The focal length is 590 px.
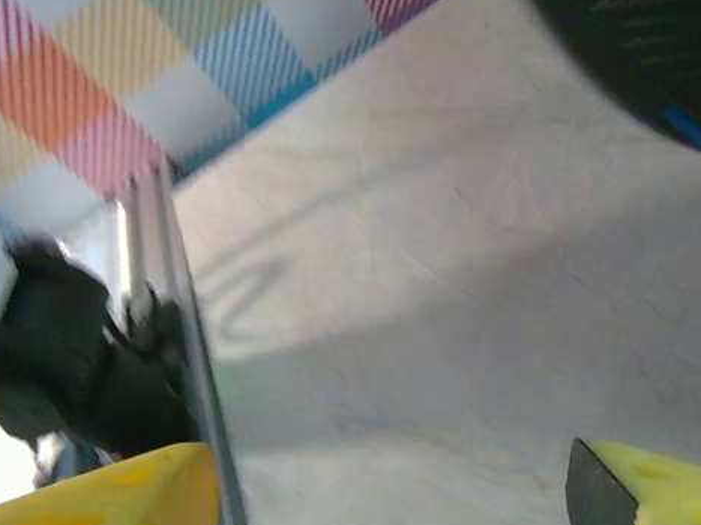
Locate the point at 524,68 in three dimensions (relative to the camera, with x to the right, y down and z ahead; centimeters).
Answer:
(13.4, -14.9, 44.2)

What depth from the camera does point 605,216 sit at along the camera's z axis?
1.096 ft

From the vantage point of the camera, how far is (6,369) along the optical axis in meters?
0.301

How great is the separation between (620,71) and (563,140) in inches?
10.46

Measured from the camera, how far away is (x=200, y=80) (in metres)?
0.597

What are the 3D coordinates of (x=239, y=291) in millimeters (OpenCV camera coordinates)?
(-84, 22, 456)

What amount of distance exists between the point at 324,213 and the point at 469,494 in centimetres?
24.2

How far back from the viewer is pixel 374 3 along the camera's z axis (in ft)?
1.965

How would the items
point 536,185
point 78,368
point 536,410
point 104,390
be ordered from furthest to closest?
point 536,185 → point 104,390 → point 78,368 → point 536,410

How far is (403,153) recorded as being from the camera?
17.85 inches

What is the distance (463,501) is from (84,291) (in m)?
0.235

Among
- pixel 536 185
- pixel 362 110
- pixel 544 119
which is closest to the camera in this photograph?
pixel 536 185

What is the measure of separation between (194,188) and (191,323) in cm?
16.6

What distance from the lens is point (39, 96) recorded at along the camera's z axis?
0.561 m

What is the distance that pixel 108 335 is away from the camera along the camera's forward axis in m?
0.351

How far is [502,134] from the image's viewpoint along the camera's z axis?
16.26 inches

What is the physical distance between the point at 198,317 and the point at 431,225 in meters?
0.196

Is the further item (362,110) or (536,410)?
(362,110)

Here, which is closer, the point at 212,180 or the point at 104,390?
the point at 104,390

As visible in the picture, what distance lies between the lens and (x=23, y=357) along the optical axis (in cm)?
30.0

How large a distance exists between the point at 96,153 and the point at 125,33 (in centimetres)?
13.0

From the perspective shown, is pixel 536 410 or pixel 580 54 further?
pixel 536 410

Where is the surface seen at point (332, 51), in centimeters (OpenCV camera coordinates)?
(-1.8, -22.2, 61.8)
